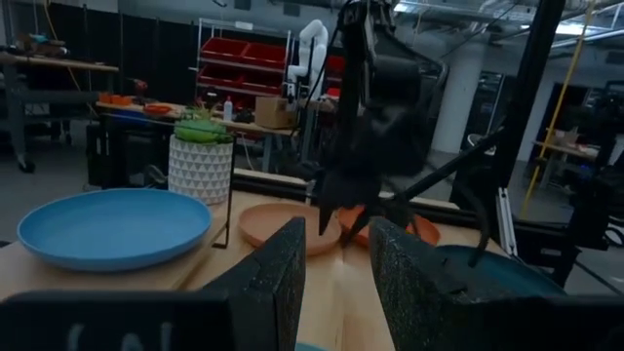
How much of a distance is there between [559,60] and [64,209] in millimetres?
5324

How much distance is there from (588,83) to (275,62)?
4.106 meters

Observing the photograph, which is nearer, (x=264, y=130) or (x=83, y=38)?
(x=264, y=130)

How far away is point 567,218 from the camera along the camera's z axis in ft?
2.466

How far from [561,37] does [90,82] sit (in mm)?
5689

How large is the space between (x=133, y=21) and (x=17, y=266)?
14.506ft

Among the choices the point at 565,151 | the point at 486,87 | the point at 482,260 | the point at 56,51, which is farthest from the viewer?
the point at 486,87

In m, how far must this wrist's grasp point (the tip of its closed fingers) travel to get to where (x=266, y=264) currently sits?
0.045

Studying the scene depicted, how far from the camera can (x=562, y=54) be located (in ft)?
13.308

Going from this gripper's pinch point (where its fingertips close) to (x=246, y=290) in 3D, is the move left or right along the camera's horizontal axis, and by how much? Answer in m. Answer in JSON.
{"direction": "left", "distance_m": 0.023}

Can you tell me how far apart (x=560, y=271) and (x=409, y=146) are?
0.638 meters

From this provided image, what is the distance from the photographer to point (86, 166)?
307.4cm

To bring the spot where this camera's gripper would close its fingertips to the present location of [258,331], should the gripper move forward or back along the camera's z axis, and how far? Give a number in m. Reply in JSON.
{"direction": "back", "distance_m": 0.064}

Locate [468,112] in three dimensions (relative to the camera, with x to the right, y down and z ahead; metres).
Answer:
(2.253, -0.962, 4.588)

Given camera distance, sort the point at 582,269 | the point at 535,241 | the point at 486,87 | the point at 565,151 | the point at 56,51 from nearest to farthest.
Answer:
the point at 535,241 → the point at 582,269 → the point at 56,51 → the point at 565,151 → the point at 486,87

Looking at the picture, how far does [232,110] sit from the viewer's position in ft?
9.298

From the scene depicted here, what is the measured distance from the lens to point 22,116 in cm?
276.8

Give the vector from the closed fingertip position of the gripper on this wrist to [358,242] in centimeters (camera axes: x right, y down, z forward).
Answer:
(7.0, 9.7, 46.4)

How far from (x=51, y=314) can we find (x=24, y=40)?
4.291m

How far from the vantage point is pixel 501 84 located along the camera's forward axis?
4.461m

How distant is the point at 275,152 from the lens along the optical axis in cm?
303.4

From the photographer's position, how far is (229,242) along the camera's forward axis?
19.90 inches

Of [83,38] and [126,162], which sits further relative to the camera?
[83,38]

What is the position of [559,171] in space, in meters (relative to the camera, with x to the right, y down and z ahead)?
(2.974, -0.090, 3.792)

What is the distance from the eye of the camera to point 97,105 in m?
2.693

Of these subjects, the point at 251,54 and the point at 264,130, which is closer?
the point at 264,130

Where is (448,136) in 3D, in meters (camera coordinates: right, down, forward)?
(1.996, -0.619, 4.698)
